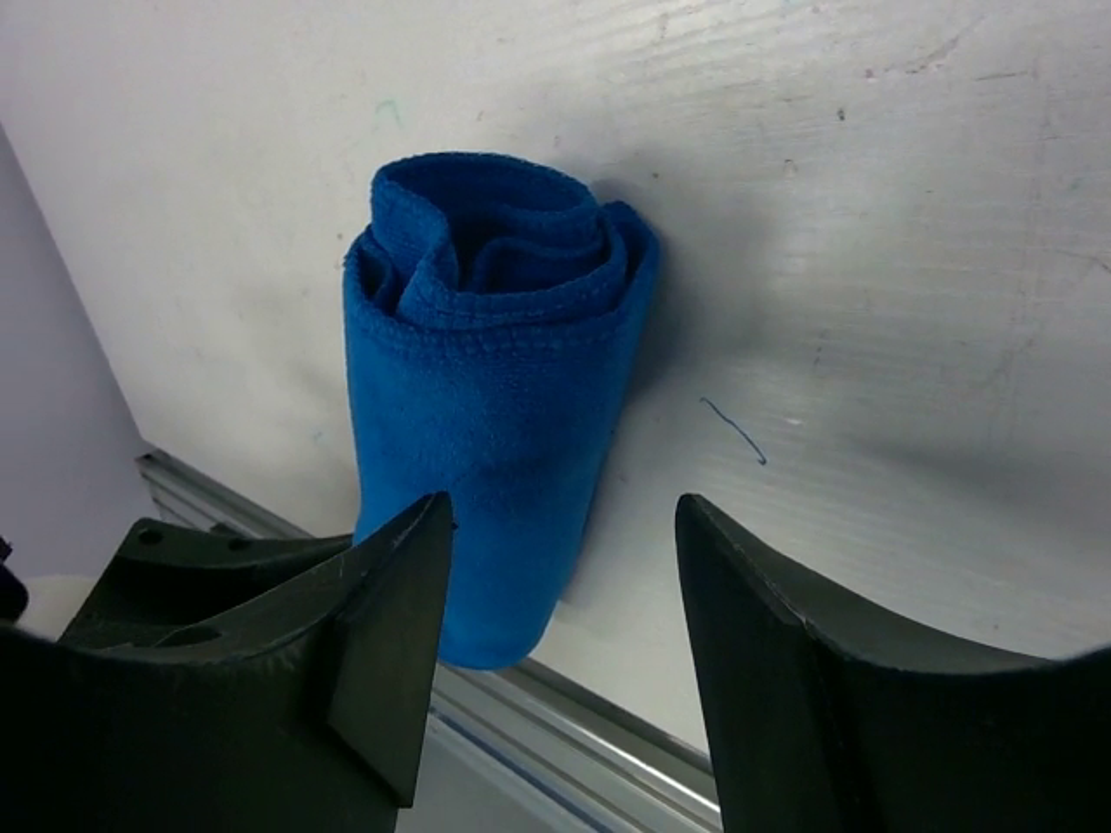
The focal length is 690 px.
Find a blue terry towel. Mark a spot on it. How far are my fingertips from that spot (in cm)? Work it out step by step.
Where the fingertips would meet: pixel (563, 509), depth ≈ 14.9 cm
Blue terry towel: pixel (499, 287), depth ≈ 14.9 cm
Forward = object depth − fingertip depth = 14.9 − 14.9 = 0.0 cm
Right of the fingertips ≈ -1.4 cm
Down from the fingertips ≈ -4.9 cm
Total distance = √(forward² + right² + down²) = √(0.0² + (-1.4)² + (-4.9)²) = 5.1 cm
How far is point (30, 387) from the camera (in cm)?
61.6
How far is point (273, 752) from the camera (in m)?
0.062
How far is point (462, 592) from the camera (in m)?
0.198
